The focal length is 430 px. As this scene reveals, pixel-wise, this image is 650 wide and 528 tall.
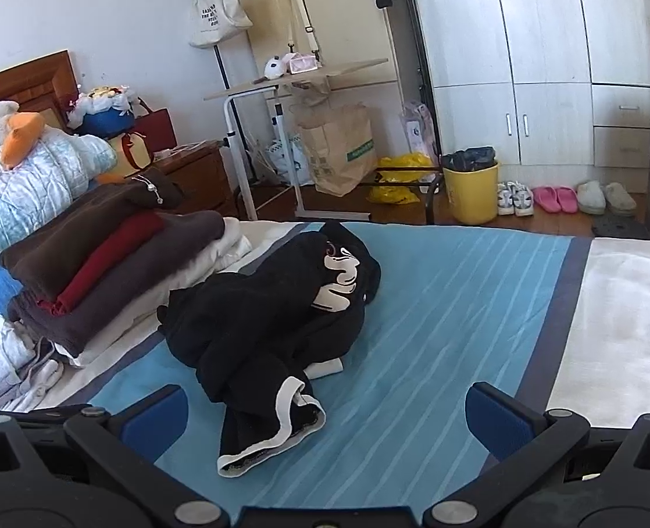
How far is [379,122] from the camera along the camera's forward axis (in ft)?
6.67

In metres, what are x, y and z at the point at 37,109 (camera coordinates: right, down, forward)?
(-1.002, -0.558, 1.196)

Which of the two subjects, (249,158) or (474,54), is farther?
(249,158)

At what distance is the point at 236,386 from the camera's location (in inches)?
15.65

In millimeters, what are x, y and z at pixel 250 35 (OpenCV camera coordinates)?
(-403, -1247, 2095)

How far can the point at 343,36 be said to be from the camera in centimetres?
189.5

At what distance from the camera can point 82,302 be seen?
1.832ft

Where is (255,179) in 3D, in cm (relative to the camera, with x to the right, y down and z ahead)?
(-35.5, -43.5, 217.1)

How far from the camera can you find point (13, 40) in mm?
1078

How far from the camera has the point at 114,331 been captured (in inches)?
23.71

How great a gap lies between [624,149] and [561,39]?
0.56m

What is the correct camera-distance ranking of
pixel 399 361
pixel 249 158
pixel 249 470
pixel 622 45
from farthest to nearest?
pixel 249 158, pixel 622 45, pixel 399 361, pixel 249 470

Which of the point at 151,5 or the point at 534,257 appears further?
the point at 151,5

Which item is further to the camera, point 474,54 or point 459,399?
point 474,54

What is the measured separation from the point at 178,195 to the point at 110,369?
1.002ft

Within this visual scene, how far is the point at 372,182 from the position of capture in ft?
6.39

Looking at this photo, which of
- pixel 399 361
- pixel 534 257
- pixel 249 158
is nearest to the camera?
pixel 399 361

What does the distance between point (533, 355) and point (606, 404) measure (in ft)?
0.34

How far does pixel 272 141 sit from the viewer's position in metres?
1.95

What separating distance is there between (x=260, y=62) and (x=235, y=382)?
215.9 cm

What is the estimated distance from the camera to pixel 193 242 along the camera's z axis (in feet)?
2.35

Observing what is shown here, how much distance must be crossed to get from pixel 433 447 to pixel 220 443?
0.21 meters

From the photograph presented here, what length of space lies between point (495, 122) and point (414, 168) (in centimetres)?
43.3
